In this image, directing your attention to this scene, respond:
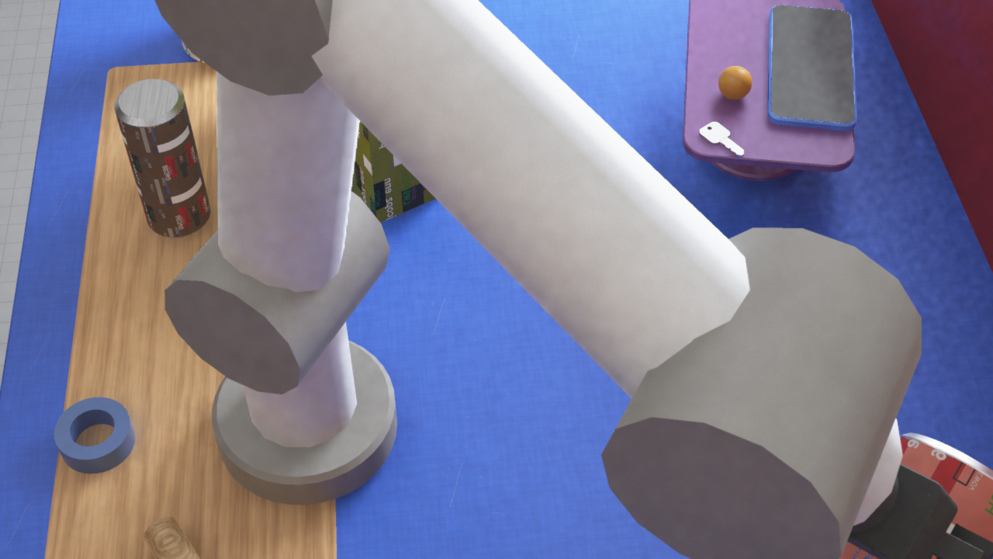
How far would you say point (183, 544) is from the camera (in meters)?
0.922

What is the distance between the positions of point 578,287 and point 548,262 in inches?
0.68

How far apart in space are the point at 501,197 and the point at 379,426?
430 mm

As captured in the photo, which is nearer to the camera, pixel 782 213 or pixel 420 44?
pixel 420 44

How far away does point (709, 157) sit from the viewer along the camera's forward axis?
1.072m

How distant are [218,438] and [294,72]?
0.409m

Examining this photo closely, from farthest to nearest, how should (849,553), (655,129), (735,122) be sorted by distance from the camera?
(655,129)
(735,122)
(849,553)

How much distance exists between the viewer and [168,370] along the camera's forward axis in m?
1.044

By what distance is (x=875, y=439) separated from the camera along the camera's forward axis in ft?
1.757

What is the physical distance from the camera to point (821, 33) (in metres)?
1.152

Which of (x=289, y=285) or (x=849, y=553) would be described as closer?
(x=849, y=553)

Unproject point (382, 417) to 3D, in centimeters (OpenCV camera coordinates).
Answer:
(-8.1, 9.8, 97.4)

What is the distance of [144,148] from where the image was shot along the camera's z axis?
104.7cm

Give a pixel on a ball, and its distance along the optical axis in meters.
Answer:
(735, 82), 1.091 meters

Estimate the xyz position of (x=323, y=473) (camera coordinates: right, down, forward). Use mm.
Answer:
(-120, 134, 945)

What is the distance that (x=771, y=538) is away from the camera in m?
0.537

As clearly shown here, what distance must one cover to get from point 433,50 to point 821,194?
2.145 feet

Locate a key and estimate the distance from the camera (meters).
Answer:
(720,137), 1.079 meters

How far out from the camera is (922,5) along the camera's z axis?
3.948 ft
